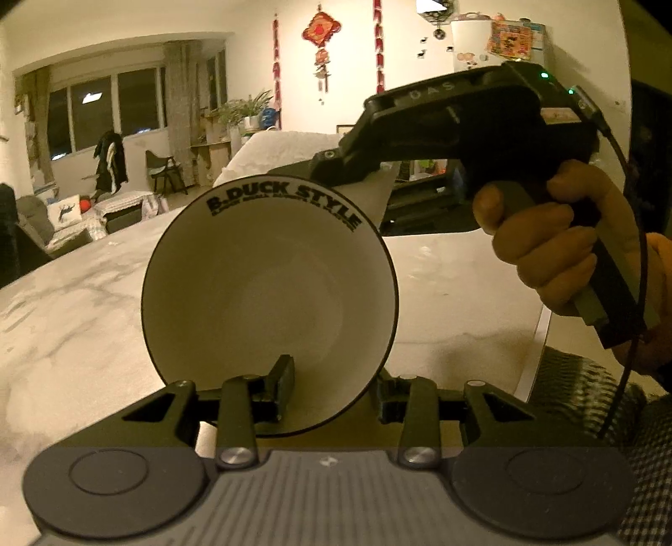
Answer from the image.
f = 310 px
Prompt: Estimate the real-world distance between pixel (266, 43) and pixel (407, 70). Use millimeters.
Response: 1871 millimeters

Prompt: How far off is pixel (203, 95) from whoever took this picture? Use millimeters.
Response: 3774 millimeters

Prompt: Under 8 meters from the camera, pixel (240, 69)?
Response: yes

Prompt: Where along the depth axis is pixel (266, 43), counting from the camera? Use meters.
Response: 3.009 meters

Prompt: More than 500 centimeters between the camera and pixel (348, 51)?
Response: no

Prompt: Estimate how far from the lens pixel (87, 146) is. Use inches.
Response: 110.5 inches

